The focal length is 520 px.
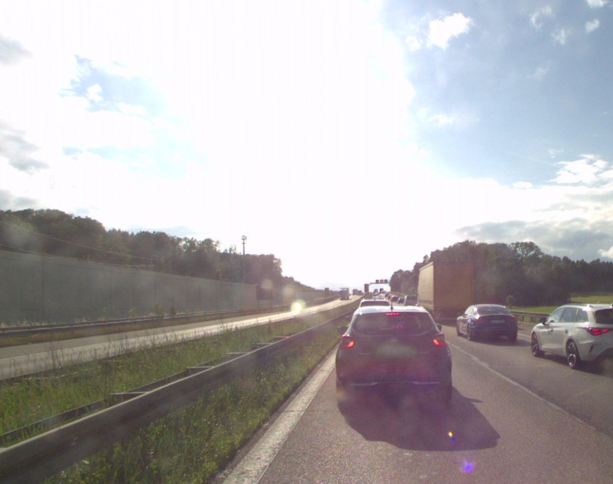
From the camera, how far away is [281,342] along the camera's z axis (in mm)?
11302

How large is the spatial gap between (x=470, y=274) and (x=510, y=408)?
87.8 feet

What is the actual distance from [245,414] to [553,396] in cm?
466

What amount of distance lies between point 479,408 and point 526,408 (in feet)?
2.15

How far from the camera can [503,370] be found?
10.5 metres

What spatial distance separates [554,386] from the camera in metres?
8.34

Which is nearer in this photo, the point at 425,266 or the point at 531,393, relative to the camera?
the point at 531,393

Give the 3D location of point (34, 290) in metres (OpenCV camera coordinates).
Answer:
(-19.26, 3.69, 41.47)

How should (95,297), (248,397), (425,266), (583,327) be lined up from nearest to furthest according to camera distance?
(248,397) < (583,327) < (425,266) < (95,297)

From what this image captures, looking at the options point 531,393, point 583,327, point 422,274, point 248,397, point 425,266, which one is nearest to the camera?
point 248,397

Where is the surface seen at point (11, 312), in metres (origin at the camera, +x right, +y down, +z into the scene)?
(-19.57, 4.90, 38.79)

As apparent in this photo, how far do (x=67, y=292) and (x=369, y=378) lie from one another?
141 ft

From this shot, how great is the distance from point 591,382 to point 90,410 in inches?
312

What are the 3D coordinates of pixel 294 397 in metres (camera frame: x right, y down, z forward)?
(-0.16, 2.50, 8.49)

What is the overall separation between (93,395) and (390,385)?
12.2ft

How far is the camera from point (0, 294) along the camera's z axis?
3803 cm

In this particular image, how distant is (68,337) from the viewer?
3347 centimetres

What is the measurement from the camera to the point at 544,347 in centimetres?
1264

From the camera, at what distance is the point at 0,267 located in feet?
126

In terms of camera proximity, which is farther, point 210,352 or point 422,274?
point 422,274

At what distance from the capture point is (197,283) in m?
75.7

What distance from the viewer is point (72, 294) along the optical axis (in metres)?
46.1

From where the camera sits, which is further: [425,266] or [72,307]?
[72,307]
